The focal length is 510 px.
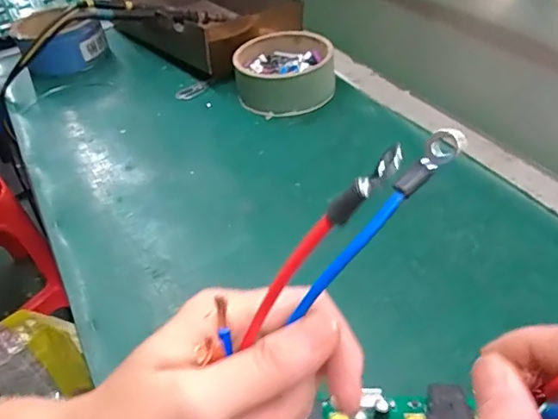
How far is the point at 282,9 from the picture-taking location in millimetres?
714

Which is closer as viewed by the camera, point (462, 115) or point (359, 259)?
point (359, 259)

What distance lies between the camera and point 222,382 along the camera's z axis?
178 mm

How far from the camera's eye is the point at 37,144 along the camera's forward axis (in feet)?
2.043

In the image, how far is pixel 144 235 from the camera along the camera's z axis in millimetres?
484

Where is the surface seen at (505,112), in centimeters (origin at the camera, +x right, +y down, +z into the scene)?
(33.4, -14.2, 75.6)

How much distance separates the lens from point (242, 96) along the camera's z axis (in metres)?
0.660

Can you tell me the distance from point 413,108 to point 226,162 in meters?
0.234

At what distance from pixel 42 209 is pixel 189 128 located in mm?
190

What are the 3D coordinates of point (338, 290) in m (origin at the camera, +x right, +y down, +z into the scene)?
(0.047, 0.063, 0.401)

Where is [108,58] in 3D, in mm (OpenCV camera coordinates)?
(-266, -235, 800)

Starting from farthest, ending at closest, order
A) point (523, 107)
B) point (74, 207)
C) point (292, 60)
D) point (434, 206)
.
1. point (523, 107)
2. point (292, 60)
3. point (74, 207)
4. point (434, 206)

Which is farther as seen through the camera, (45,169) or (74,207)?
(45,169)

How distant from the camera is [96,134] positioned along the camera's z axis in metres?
0.633

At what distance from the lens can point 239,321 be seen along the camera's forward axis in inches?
7.64

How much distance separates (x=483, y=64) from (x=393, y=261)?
0.473 meters

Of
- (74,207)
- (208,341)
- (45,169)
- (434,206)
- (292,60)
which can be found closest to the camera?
(208,341)

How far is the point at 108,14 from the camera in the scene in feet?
2.378

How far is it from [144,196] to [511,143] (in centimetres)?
54.4

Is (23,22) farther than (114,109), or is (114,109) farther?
(23,22)

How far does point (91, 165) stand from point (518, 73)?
59.5 centimetres

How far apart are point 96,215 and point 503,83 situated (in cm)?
59.5

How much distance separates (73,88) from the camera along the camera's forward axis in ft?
2.421
